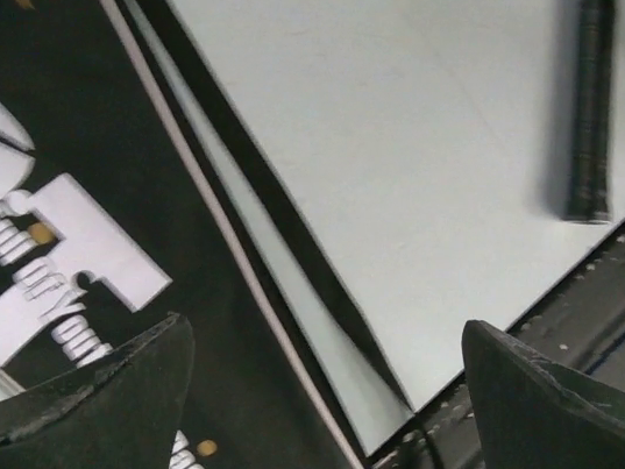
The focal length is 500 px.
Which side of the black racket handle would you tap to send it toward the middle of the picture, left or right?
Right.
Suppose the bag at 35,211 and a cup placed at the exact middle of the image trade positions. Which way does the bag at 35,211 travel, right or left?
Right.
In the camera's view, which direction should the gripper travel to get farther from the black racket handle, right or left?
Left.
